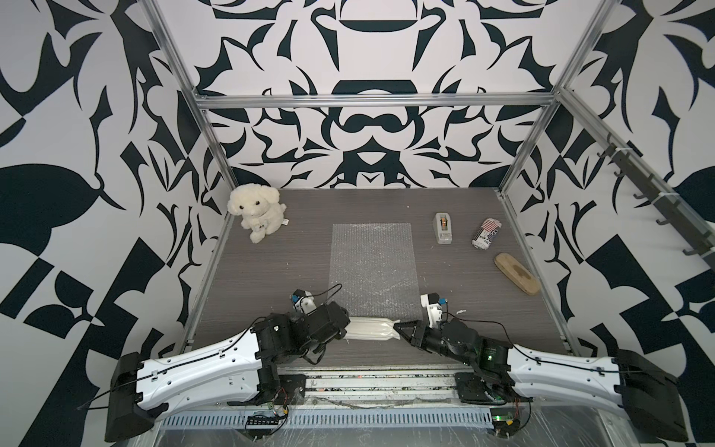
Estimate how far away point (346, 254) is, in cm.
102.0
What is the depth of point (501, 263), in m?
0.972
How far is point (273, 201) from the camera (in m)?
0.963
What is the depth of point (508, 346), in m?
0.611
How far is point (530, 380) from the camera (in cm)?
57.3
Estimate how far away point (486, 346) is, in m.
0.641
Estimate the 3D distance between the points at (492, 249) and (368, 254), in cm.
45.3
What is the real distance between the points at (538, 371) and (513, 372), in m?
0.045
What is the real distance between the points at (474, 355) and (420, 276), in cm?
37.7
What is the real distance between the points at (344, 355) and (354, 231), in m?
0.439
